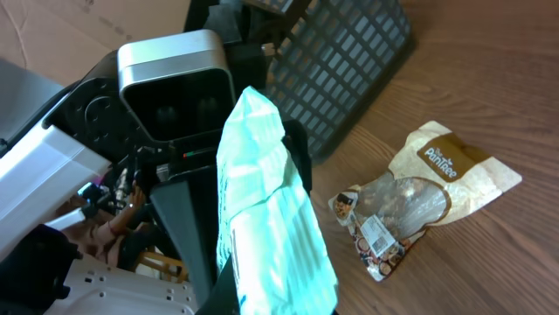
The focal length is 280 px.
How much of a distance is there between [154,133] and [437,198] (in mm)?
377

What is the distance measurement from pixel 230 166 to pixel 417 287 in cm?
38.8

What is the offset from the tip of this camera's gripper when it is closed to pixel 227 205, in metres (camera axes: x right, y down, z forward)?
(-0.013, -0.022, -0.020)

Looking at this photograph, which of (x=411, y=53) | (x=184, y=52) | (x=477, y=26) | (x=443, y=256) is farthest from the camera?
(x=411, y=53)

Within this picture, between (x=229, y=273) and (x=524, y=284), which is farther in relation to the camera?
(x=524, y=284)

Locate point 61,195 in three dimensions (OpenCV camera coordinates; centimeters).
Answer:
(-18.0, 3.2, 23.4)

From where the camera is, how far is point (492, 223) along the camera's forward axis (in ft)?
1.101

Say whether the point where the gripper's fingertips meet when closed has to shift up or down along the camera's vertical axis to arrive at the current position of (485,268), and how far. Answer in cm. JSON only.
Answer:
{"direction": "down", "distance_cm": 9.3}

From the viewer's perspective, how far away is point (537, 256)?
293 millimetres

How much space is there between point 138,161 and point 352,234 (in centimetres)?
36.6

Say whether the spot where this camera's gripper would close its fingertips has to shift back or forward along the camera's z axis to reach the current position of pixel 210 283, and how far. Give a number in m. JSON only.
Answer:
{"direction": "forward", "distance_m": 0.020}

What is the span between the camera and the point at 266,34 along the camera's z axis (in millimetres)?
194

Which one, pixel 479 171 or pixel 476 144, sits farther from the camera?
pixel 476 144

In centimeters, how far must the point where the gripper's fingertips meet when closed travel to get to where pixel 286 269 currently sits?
3.3

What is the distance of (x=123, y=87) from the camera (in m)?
0.105

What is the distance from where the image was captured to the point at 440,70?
487 millimetres

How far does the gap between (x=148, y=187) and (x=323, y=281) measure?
0.130m

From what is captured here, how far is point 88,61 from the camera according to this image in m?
0.702

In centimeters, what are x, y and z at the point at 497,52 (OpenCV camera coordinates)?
(33.1, -15.6, 42.2)

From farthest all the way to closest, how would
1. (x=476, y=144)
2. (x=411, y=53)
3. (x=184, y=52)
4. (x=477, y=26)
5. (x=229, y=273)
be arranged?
(x=411, y=53)
(x=477, y=26)
(x=476, y=144)
(x=184, y=52)
(x=229, y=273)

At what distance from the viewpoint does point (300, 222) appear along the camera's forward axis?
0.232ft

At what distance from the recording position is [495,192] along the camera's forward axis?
0.342 meters

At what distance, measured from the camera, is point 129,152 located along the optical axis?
215 millimetres

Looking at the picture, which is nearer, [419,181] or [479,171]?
[479,171]

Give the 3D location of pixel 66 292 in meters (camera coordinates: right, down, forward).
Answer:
(-0.227, 0.147, 0.303)

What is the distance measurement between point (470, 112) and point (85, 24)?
32.32 inches

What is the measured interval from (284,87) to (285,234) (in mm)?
434
